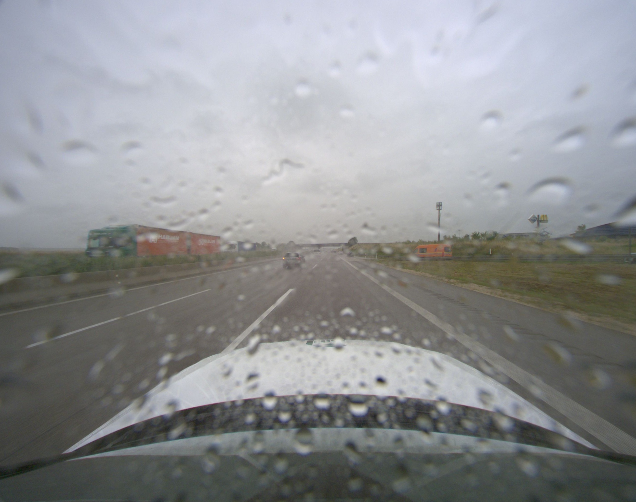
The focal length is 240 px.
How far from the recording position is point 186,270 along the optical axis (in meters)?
16.6

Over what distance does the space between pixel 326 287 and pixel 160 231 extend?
21998 mm

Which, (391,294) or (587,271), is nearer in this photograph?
(391,294)

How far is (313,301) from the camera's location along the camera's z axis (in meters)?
7.24

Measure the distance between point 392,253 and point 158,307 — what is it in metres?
56.3

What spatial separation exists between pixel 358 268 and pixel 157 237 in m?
19.8

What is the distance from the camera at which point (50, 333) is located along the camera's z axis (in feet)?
15.4

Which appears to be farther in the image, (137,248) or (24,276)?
(137,248)

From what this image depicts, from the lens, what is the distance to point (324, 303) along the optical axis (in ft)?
22.8

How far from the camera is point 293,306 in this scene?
21.9ft

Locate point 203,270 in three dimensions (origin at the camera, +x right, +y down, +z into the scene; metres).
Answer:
(-9.23, 1.59, 18.38)

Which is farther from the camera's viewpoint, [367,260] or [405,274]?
[367,260]

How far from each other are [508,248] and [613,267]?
87.7 feet

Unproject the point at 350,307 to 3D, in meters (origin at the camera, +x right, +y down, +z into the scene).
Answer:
(0.74, 1.52, 6.39)

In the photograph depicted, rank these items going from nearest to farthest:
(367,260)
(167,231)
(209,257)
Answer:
(209,257)
(167,231)
(367,260)

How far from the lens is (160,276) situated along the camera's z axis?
14032 millimetres

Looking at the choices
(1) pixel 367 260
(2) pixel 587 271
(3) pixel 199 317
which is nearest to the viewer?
(3) pixel 199 317

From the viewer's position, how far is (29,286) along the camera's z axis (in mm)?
7939

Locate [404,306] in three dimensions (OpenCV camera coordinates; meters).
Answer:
(2.18, 1.49, 6.31)

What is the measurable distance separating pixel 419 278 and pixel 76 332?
1259cm

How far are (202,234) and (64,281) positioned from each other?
2390cm

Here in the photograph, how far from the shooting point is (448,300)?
22.8 ft

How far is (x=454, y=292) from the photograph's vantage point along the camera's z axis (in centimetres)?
836
